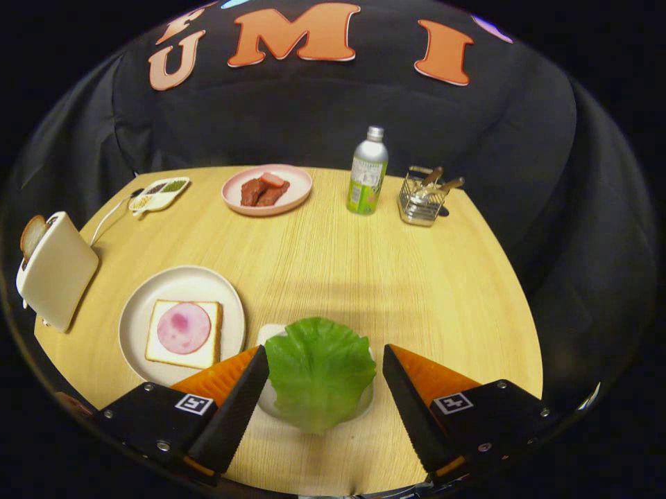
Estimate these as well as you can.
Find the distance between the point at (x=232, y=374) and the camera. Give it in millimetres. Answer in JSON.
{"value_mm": 96}
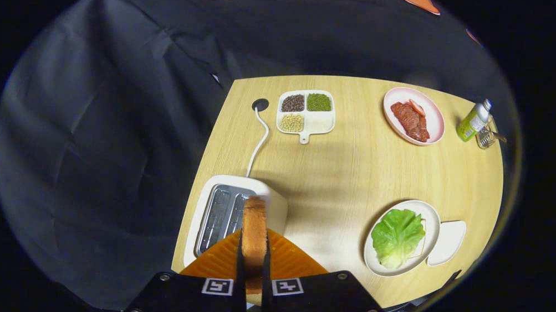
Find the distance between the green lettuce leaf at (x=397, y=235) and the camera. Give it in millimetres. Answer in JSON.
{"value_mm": 286}
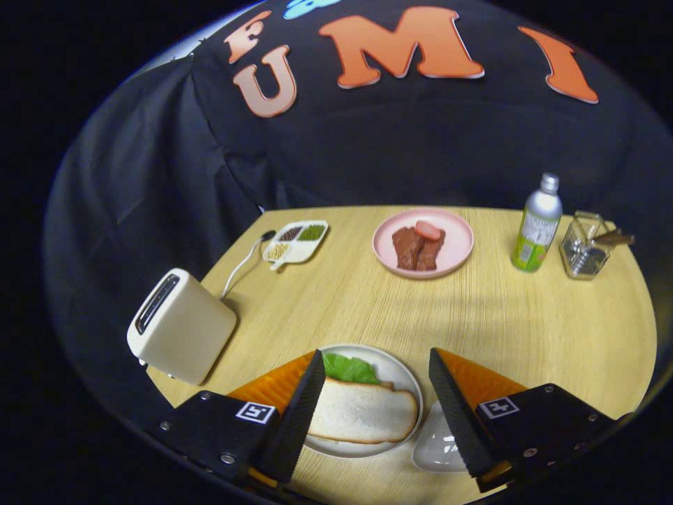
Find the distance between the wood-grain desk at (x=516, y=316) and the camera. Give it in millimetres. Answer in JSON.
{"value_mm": 255}
